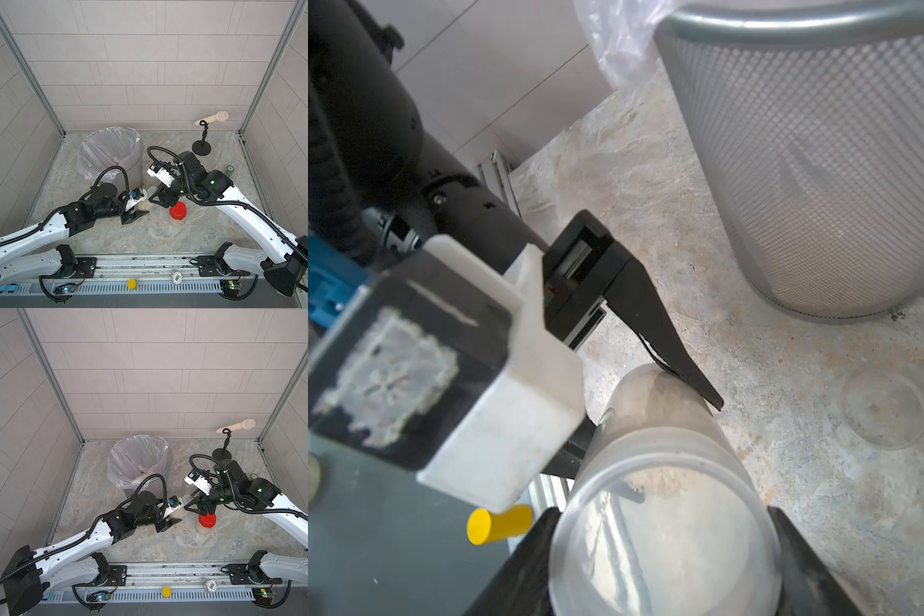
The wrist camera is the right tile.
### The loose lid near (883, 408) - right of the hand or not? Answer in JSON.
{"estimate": true}

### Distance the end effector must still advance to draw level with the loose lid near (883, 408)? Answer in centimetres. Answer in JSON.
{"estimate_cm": 18.5}

